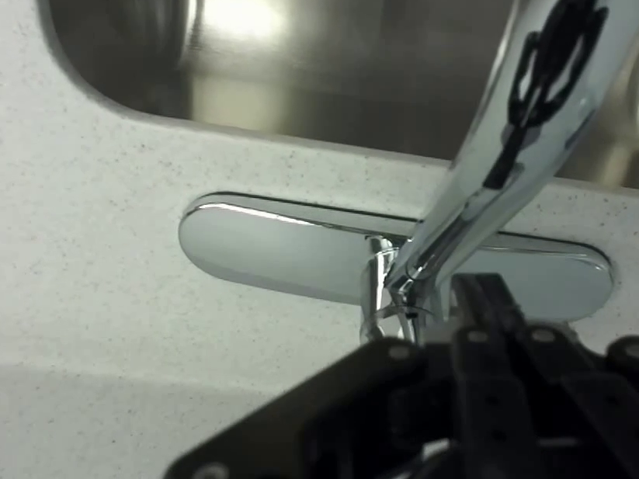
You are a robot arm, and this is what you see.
Seen from the camera, the sink seen at 351,59 lies further off than pixel 387,263 by about 110 mm.
Pixel 273,8 appears at a camera distance of 410 mm.
Of pixel 401,449 and pixel 519,457, the one sitting further away is pixel 401,449.
Of pixel 85,399 and pixel 401,362, the one farther from the camera is pixel 85,399.
From the viewpoint of this photo, pixel 406,81 is 421 mm away.
From the sink seen at 351,59 to pixel 273,8 it is 65 mm.
